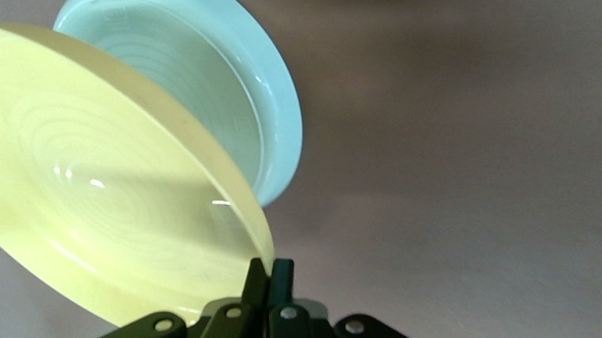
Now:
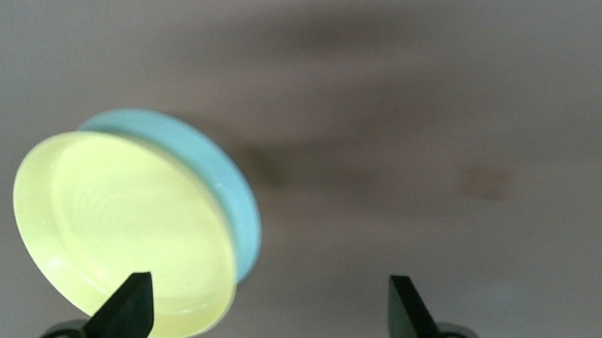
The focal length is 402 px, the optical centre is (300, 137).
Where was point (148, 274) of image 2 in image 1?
on the gripper
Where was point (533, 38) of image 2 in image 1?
out of view
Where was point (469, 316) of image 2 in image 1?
[569, 285]
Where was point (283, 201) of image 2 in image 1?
[342, 103]
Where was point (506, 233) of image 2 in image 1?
out of view
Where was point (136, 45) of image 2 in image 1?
out of view
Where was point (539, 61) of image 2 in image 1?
out of view
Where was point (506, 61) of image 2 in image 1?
out of view
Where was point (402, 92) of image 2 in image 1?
out of view
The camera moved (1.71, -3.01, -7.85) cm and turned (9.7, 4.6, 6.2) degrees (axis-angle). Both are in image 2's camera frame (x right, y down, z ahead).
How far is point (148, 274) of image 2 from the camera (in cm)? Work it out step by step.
Match in image 1: it moves with the camera, so can't triangulate
Depth by eye ~ 14.7 cm
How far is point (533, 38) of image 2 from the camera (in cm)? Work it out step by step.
Match in image 1: out of view, so can't triangulate
Depth by eye ~ 22.0 cm
